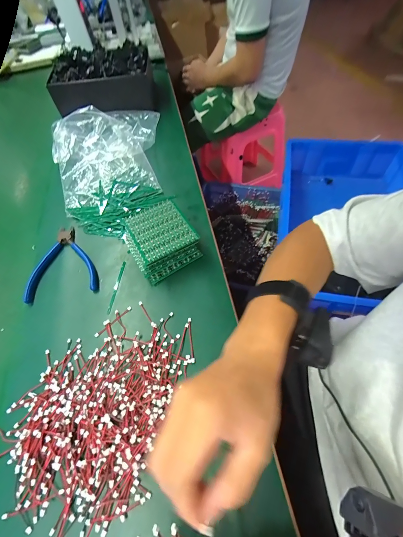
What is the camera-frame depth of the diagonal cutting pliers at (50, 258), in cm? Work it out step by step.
Edge pixels: (72, 227), (25, 303)
Physical size across the line of sight ≈ 14.3 cm
Size in the image = √((72 - 25)² + (303 - 227)²) = 89 px
Focal length ≈ 250 px
Distance from the camera = focal length × physical size / size in the image = 250 × 14.3 / 89 = 40.2 cm
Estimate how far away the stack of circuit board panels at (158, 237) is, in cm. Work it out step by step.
Edge pixels: (142, 209), (179, 269)
Physical size across the line of sight ≈ 10.7 cm
Size in the image = √((179 - 142)² + (269 - 209)²) = 70 px
Distance from the camera = focal length × physical size / size in the image = 250 × 10.7 / 70 = 38.2 cm
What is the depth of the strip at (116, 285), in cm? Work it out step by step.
Edge pixels: (124, 261), (107, 314)
Physical size across the line of sight ≈ 8.2 cm
Size in the image = √((124 - 107)² + (314 - 261)²) = 56 px
Distance from the camera = focal length × physical size / size in the image = 250 × 8.2 / 56 = 36.6 cm
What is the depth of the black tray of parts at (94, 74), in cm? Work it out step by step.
Edge pixels: (46, 82), (152, 74)
Physical size across the line of sight ≈ 26.1 cm
Size in the image = √((152 - 46)² + (82 - 74)²) = 106 px
Distance from the camera = focal length × physical size / size in the image = 250 × 26.1 / 106 = 61.6 cm
